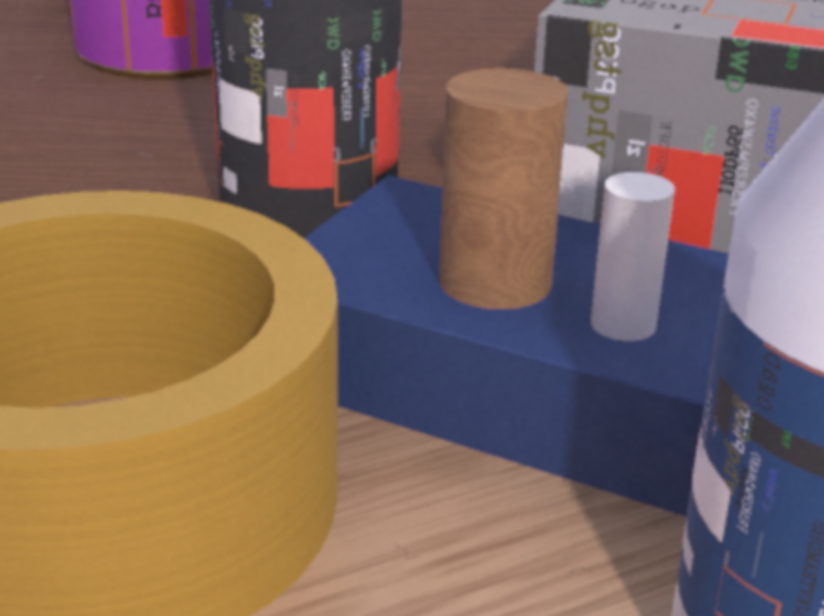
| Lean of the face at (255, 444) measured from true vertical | 0° |
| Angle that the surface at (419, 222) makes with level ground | 0° |
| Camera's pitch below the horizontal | 30° |
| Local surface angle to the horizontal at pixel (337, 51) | 90° |
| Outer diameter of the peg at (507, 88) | 1.0 inches |
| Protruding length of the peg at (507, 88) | 1.9 inches |
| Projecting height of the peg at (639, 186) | 1.3 inches |
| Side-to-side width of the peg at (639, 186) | 0.6 inches |
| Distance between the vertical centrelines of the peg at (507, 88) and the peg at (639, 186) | 1.3 inches |
